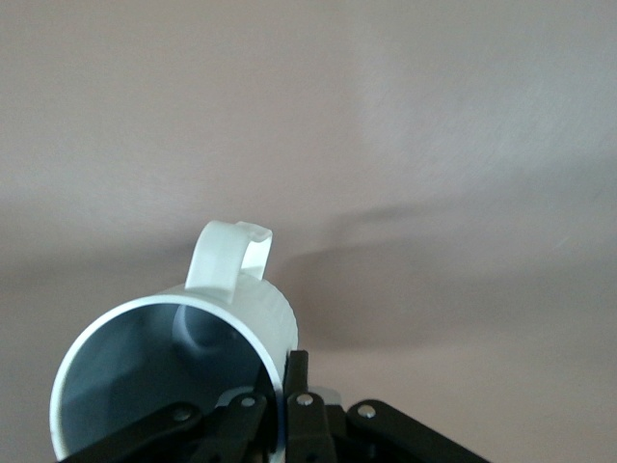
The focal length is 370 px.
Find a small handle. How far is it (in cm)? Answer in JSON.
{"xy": [229, 250], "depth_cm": 14.7}
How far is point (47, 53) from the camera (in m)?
0.283
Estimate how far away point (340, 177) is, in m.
0.271
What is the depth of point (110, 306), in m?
0.298
